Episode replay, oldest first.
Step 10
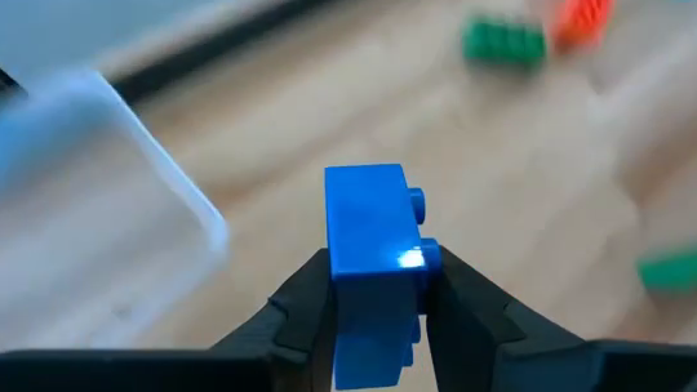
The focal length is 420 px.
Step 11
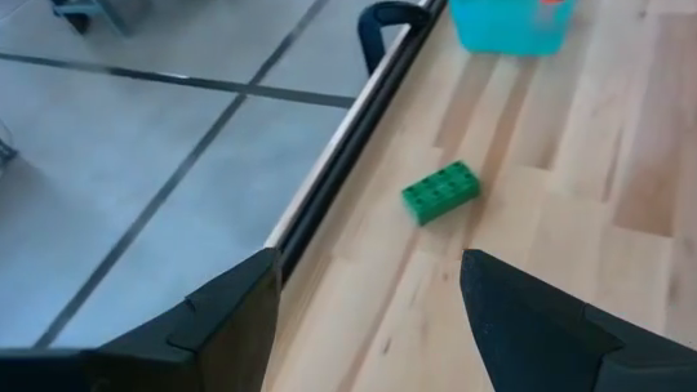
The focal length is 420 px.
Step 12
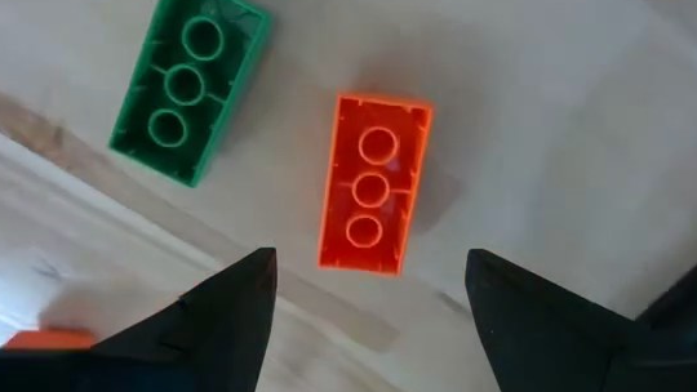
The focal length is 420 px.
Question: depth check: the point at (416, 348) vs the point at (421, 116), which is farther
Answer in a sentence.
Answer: For the point at (416, 348) versus the point at (421, 116), the deeper object is the point at (416, 348).

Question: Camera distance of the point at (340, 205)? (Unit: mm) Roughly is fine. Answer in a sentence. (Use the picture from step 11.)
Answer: The distance between the lens and the point at (340, 205) is 418 mm.

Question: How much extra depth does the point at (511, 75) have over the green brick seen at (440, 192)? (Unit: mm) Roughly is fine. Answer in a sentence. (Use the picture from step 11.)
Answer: The depth offset of the point at (511, 75) relative to the green brick seen at (440, 192) is 96 mm.

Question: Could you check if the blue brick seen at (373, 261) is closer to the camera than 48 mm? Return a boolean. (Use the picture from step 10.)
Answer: False

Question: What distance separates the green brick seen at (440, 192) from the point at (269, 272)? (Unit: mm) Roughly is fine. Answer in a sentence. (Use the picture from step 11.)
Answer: The actual distance between the green brick seen at (440, 192) and the point at (269, 272) is close to 299 mm.

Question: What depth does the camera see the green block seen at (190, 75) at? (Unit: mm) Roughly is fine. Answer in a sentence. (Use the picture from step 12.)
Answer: Along the camera's viewing axis, the green block seen at (190, 75) is 142 mm out.

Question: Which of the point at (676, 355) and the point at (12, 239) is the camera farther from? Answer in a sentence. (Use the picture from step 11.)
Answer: Out of the point at (676, 355) and the point at (12, 239), the one further from the camera is the point at (12, 239).

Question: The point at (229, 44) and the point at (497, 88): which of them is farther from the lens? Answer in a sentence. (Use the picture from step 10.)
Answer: In terms of distance to the camera, between the point at (229, 44) and the point at (497, 88) the larger belongs to the point at (497, 88).

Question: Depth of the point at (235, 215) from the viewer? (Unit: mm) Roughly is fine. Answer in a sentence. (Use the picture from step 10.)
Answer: In camera coordinates, the point at (235, 215) has a depth of 280 mm.

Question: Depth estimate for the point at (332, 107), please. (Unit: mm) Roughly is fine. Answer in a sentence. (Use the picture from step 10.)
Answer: Seen from the camera, the point at (332, 107) lies at a depth of 314 mm.

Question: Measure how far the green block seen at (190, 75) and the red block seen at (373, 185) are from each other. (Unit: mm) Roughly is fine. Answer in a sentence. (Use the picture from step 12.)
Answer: The distance from the green block seen at (190, 75) to the red block seen at (373, 185) is 74 mm.

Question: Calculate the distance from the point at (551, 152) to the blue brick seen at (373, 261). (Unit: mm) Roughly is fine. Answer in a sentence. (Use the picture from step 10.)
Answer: As the crow flies, the point at (551, 152) to the blue brick seen at (373, 261) is 306 mm.

